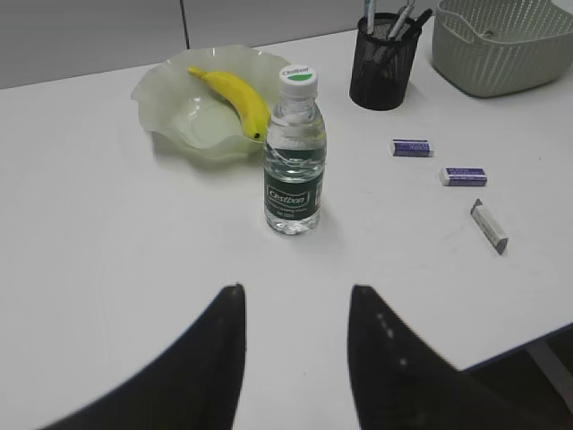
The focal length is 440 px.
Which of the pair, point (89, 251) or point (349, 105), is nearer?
point (89, 251)

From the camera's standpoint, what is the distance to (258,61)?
593 millimetres

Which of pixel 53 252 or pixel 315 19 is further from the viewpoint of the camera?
pixel 315 19

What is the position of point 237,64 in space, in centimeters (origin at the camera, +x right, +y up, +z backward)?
(-6.7, 18.1, -59.8)

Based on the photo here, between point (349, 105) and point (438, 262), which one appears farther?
point (349, 105)

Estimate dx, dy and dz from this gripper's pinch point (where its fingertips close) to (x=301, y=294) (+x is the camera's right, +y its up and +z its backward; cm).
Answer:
(1.0, -5.3, -28.5)

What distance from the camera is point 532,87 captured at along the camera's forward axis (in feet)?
2.089

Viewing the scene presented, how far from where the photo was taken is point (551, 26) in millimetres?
659

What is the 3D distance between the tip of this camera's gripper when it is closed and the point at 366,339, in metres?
0.029

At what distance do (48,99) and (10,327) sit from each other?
0.341 metres

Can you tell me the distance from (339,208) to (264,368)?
0.191m

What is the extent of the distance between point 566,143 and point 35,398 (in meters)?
0.630

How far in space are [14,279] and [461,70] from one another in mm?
592

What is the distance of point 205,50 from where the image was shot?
592 mm

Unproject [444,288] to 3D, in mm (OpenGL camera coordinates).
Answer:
(147, -85, -413)

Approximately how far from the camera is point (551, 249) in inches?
17.64

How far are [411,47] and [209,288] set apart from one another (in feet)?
1.239

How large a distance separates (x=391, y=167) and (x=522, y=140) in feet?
0.604

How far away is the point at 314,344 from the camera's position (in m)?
0.373

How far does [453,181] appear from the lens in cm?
50.5

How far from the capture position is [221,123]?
57.2 cm

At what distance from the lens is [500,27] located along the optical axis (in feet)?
2.337

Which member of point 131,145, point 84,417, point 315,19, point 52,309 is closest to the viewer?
point 84,417

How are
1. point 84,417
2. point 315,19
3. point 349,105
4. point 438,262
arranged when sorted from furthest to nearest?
point 315,19, point 349,105, point 438,262, point 84,417

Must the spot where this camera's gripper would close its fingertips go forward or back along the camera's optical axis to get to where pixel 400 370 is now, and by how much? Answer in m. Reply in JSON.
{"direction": "back", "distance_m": 0.043}

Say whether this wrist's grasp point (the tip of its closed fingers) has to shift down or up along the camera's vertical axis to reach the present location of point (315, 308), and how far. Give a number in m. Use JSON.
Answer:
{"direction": "down", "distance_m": 0.064}

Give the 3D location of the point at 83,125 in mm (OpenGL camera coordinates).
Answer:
(-259, 92, -565)
